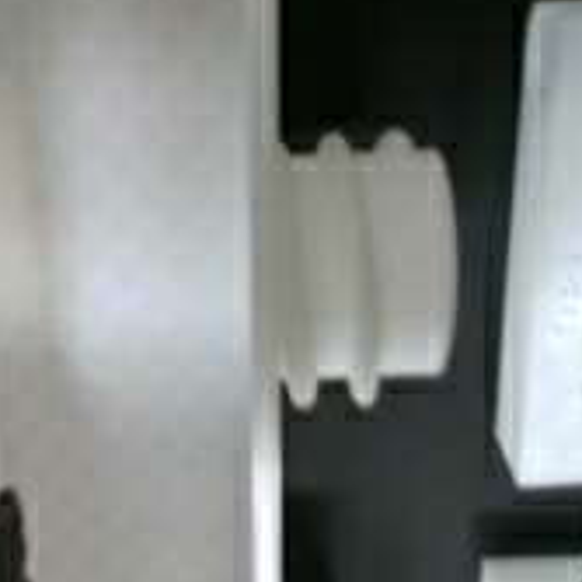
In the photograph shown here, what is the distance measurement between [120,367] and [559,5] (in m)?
0.099

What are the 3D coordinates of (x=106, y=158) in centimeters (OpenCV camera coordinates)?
(-3.8, -1.5, 11.1)

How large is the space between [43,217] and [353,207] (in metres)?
0.070

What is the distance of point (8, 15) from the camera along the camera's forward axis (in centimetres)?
10.4

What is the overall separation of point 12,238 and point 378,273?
0.259 ft

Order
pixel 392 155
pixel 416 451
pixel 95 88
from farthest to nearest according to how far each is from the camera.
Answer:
pixel 416 451 > pixel 95 88 > pixel 392 155

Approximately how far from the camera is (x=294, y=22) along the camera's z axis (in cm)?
10.7

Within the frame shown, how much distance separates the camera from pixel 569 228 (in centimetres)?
10.7

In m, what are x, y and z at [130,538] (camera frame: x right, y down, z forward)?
(-0.038, 0.033, 0.131)

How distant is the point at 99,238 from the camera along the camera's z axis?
115 mm

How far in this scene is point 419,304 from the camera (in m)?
0.081

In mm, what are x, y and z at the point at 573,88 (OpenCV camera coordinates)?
(51, -21, 102)

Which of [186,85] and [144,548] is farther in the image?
[144,548]

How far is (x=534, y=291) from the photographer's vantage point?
0.109 m

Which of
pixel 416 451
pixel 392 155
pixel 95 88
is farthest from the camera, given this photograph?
pixel 416 451

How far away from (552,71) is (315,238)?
0.053m

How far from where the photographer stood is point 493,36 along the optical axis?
110mm

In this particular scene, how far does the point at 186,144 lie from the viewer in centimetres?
11.1

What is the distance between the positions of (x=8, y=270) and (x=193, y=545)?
0.055 meters

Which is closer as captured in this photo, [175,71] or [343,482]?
[175,71]

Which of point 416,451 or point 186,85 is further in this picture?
point 416,451

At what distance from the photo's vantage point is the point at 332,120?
11.2cm

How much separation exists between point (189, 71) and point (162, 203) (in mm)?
17
